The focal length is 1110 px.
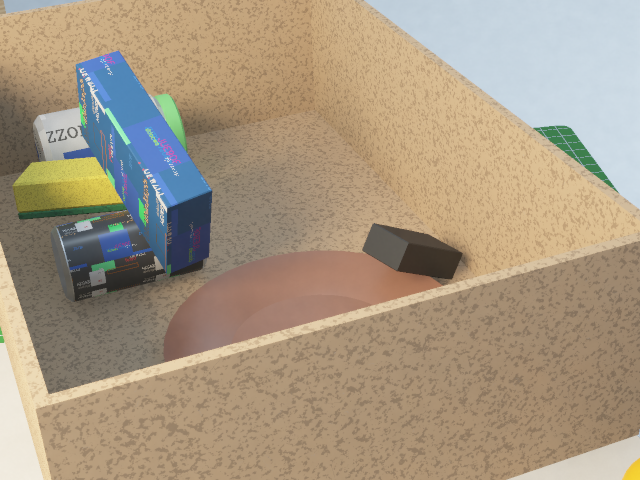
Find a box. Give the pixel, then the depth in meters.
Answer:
[144,162], 0.853 meters

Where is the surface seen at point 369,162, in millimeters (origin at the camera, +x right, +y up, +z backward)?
(51, 79, -1136)

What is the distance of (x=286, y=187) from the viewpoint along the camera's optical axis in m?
1.107

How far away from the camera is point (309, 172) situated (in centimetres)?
113.2

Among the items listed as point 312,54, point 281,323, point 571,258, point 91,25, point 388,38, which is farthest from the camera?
point 312,54

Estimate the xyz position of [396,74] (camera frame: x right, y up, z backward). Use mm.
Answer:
(70, 152, -1021)

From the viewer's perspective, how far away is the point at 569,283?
69.0cm

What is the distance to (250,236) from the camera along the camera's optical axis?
3.386 feet

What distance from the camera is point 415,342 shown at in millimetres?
663

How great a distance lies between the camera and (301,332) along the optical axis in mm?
628

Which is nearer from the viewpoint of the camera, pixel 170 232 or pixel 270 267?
pixel 170 232

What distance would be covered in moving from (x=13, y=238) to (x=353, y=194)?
12.87 inches

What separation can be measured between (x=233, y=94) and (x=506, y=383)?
59.3cm

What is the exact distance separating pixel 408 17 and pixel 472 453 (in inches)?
112.51

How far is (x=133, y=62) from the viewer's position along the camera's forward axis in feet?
3.753

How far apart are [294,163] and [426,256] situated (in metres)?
0.271

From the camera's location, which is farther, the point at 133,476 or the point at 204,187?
the point at 204,187

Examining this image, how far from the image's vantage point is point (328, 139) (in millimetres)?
1192
